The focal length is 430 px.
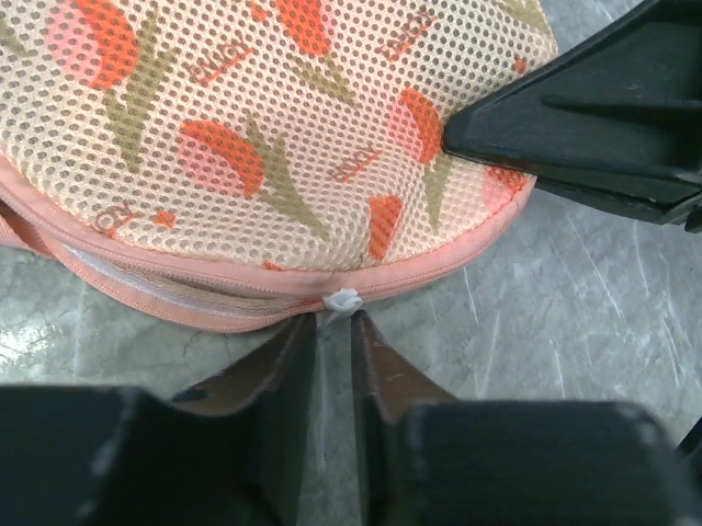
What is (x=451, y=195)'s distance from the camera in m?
0.150

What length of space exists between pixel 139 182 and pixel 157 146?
12 mm

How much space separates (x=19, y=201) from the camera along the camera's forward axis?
0.099 m

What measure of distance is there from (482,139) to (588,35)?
230 mm

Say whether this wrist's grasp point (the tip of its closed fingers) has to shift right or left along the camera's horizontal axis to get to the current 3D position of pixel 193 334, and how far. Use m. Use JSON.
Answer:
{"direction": "left", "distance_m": 0.046}

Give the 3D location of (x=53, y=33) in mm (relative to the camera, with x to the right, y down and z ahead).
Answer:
(-76, -60, 109)

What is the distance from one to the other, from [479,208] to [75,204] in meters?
0.121

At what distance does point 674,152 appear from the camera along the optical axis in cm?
12.9

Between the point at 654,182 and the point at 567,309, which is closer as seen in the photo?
the point at 654,182

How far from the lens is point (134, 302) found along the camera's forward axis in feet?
0.426

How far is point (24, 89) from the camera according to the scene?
0.104 metres

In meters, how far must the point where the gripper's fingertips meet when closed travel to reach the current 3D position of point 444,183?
0.061

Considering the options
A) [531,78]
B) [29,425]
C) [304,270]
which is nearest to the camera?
[29,425]

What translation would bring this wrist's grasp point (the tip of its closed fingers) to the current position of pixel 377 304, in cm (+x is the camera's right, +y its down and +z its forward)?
(1.8, -0.2, 2.7)

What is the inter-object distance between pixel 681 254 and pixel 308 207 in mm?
283

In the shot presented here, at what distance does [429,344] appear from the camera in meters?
0.182

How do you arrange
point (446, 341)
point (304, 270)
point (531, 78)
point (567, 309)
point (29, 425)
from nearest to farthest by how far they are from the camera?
point (29, 425) → point (304, 270) → point (531, 78) → point (446, 341) → point (567, 309)

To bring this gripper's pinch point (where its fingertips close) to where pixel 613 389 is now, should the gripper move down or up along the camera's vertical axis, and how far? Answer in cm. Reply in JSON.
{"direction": "down", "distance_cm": 4.8}

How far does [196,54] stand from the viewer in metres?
0.126

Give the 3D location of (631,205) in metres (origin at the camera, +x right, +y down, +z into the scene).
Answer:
(0.099, -0.021, 0.149)

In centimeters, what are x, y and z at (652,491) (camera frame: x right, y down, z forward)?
(2.1, 1.5, 2.9)

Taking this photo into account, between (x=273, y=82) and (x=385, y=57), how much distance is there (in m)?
0.042

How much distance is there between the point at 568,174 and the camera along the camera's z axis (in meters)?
0.143

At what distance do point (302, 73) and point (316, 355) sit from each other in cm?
9.9

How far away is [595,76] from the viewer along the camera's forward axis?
14.1cm

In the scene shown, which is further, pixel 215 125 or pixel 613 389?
pixel 613 389
